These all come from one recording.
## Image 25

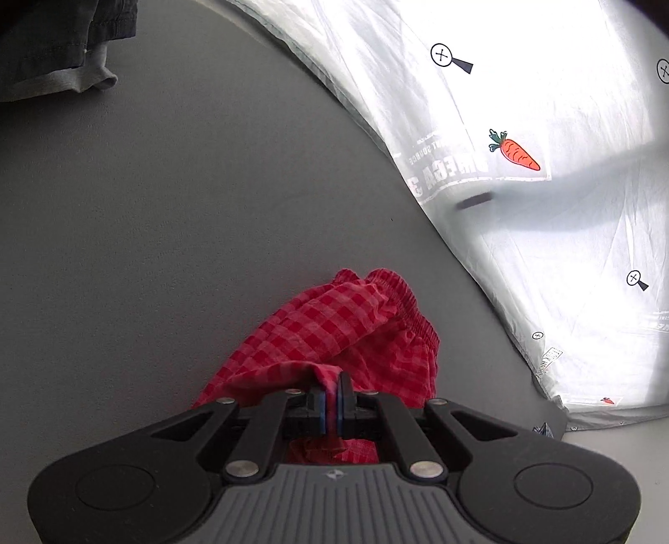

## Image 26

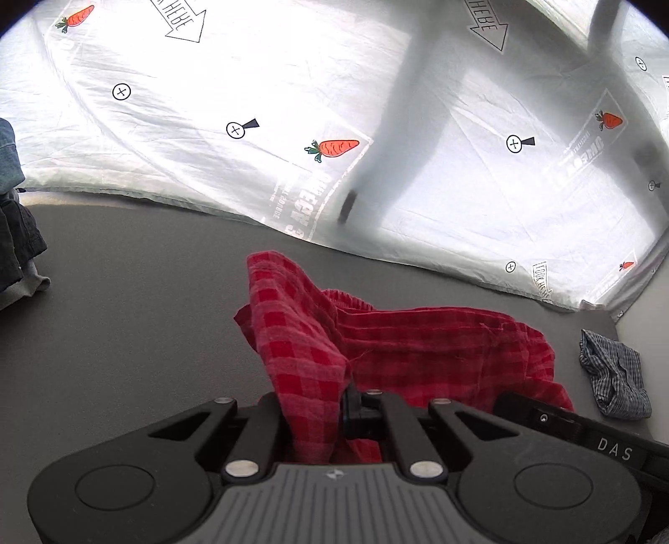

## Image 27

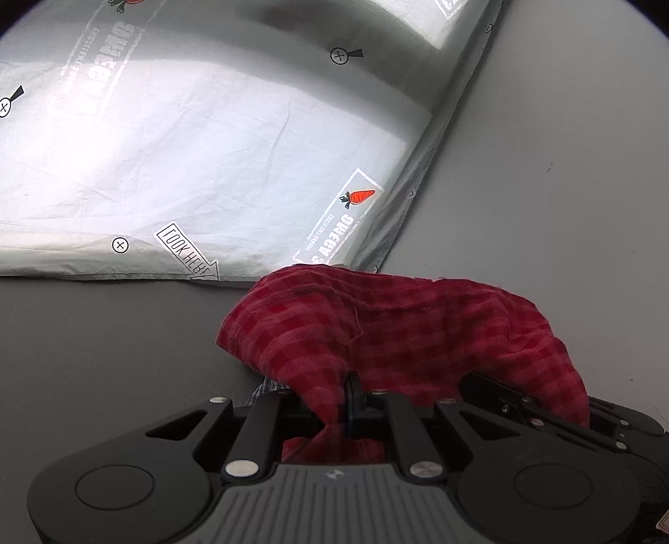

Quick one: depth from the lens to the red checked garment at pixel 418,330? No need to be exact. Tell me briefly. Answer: It's roughly 17 centimeters from the lens.
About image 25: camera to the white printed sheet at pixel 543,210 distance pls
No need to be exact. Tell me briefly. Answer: I'd estimate 34 centimeters.
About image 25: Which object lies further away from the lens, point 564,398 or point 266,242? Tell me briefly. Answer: Point 564,398 is the more distant one.
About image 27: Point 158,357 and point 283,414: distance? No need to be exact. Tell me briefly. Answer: Around 34 centimeters, point to point.
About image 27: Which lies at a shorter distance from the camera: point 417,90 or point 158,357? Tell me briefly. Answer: Point 158,357 sits closer.
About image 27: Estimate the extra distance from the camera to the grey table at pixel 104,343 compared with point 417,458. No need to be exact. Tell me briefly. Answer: It's 26 centimeters deeper.
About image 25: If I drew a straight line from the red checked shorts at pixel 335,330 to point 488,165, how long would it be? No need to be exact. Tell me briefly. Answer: Around 31 centimeters.
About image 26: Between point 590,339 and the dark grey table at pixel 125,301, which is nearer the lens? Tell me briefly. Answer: It's the dark grey table at pixel 125,301.
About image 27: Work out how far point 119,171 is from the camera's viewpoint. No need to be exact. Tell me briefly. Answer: 34 centimeters from the camera.
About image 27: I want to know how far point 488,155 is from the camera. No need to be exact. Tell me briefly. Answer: 44 centimeters, roughly.
